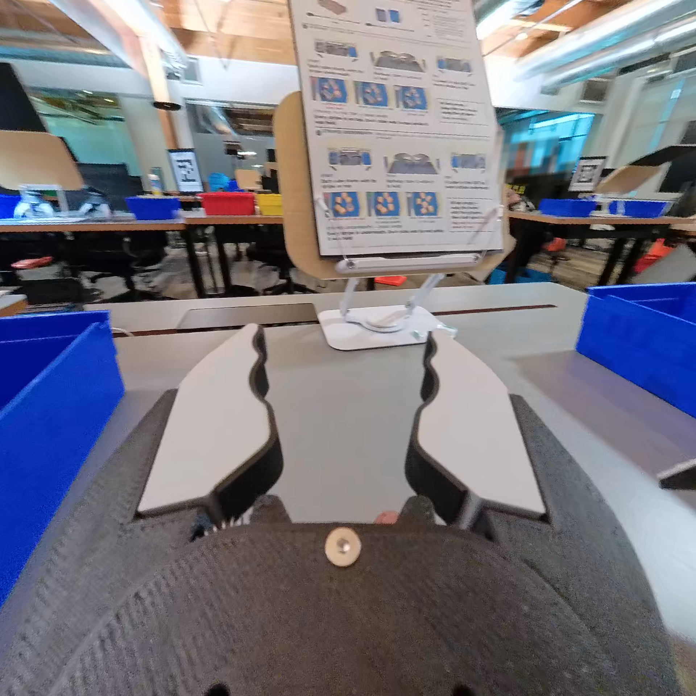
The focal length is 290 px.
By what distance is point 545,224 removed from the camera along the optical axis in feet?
7.19

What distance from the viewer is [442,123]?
413 millimetres

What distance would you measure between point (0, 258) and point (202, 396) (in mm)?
2422

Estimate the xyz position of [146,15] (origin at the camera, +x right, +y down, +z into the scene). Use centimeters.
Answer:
(-237.1, -391.5, 343.8)

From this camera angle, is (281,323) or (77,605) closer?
(77,605)

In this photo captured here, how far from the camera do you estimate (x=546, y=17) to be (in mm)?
4238

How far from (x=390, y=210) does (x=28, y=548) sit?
0.47 metres

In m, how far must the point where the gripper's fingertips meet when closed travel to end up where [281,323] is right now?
0.43

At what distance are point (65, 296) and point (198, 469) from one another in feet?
1.96

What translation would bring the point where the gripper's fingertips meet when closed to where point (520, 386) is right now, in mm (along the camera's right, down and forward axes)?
(231, 61, 244)

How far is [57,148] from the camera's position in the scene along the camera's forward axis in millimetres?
1342

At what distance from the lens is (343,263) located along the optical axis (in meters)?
0.38

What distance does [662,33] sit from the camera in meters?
4.01

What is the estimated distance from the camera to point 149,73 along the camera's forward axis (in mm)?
4745

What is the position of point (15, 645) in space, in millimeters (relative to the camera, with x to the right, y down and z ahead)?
(-184, 164, 161)

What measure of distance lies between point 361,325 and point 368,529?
0.49m

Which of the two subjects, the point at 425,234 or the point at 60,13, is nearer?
the point at 425,234

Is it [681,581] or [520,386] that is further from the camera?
[520,386]

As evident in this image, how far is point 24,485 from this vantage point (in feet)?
0.64

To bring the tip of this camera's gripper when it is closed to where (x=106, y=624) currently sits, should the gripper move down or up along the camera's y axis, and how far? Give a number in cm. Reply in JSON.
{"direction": "down", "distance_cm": 4.9}

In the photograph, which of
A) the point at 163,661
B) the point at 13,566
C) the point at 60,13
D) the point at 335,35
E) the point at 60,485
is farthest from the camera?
the point at 60,13

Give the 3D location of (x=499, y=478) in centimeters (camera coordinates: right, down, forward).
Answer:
(3.4, 2.9, 6.5)

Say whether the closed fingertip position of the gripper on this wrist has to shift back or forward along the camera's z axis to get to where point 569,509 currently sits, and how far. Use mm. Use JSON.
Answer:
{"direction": "back", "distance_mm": 85}

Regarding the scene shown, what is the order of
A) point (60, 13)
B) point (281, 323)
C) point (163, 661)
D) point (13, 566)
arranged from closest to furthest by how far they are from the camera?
point (163, 661) → point (13, 566) → point (281, 323) → point (60, 13)

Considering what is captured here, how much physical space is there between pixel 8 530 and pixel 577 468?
30.1 centimetres

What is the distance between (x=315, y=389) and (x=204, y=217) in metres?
1.56

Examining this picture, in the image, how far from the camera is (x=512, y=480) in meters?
0.07
